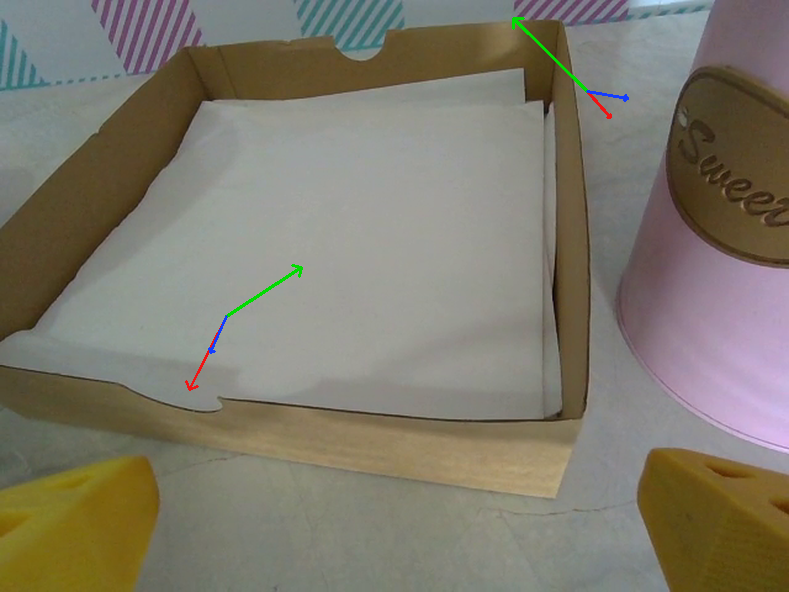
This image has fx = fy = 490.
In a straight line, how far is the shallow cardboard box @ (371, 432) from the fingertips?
35 millimetres
